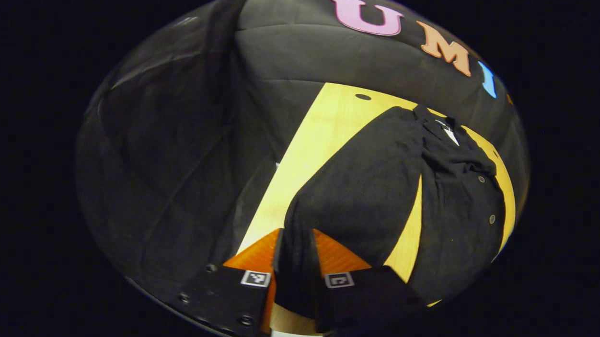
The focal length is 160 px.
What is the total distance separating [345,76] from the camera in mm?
491

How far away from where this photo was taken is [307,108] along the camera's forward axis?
646 millimetres

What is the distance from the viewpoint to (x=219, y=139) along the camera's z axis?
1.612 feet

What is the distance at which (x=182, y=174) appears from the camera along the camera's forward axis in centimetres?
33.5

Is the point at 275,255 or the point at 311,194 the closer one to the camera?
the point at 275,255

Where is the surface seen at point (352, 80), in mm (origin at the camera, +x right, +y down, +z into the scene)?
(215, -411, 498)

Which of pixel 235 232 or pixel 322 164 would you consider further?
pixel 235 232

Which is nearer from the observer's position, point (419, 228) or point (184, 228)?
point (419, 228)

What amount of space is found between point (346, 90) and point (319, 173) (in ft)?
1.416

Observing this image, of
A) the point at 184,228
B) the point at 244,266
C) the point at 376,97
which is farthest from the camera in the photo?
the point at 376,97

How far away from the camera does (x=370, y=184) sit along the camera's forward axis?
170 mm

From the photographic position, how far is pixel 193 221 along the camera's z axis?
1.235 ft

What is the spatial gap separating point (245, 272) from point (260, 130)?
771 millimetres

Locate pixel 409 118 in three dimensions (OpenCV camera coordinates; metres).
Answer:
(0.275, -0.145, 0.289)

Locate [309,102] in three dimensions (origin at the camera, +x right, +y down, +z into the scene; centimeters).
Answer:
(4.2, -33.6, 61.7)

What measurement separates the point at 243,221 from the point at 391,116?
0.751 metres

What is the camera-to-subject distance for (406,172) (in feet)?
0.592

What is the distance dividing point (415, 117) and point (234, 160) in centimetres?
68.9

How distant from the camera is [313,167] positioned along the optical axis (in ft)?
0.660

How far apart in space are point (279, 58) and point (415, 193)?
2.242ft

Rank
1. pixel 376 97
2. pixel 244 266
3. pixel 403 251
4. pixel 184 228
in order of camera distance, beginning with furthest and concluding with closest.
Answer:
pixel 376 97
pixel 184 228
pixel 403 251
pixel 244 266

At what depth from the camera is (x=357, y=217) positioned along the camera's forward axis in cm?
14.2

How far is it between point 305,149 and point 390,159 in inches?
5.16
